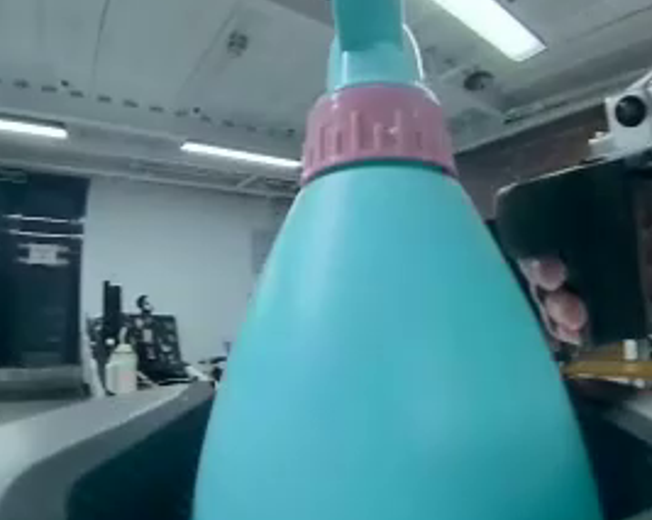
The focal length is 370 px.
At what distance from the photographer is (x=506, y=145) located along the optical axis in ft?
10.877

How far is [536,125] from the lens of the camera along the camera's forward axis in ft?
9.970

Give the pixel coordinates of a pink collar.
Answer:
[379,133]

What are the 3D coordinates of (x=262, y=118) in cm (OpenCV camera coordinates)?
(-71.5, -151.2, 380.9)

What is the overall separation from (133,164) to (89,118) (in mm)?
1567

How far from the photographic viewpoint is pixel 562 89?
2.759 meters

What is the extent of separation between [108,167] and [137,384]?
3.696m

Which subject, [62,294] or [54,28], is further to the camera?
[62,294]

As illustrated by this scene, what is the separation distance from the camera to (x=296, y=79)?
9.795 ft

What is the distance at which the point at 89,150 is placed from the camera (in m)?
3.755

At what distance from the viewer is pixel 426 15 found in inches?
82.60

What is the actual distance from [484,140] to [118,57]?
3.398m

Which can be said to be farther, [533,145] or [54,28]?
[533,145]

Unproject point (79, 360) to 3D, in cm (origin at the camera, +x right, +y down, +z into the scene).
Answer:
(-321.7, 136.4, 449.3)

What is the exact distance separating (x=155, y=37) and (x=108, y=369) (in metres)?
2.192

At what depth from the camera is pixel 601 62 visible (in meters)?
2.378

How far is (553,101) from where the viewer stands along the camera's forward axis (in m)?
2.764

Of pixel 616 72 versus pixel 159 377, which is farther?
pixel 616 72
